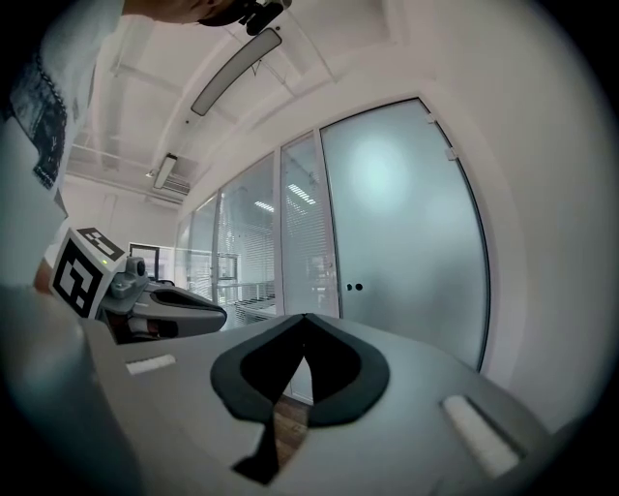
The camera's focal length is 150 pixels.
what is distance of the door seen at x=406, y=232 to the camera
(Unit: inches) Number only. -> 26.8
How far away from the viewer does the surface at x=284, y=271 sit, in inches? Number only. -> 39.9
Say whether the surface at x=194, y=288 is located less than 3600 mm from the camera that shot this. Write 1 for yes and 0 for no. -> 1
